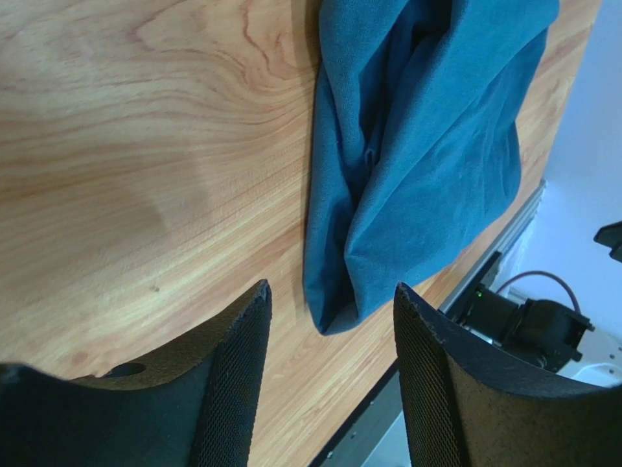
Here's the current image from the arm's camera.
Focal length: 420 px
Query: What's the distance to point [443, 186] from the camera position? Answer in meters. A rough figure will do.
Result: 0.26
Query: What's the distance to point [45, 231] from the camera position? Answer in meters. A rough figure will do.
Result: 0.13
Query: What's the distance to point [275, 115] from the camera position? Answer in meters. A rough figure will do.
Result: 0.18
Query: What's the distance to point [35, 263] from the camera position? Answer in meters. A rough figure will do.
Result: 0.13
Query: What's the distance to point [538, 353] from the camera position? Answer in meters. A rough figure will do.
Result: 0.51
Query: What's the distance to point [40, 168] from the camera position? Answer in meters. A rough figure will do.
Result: 0.12
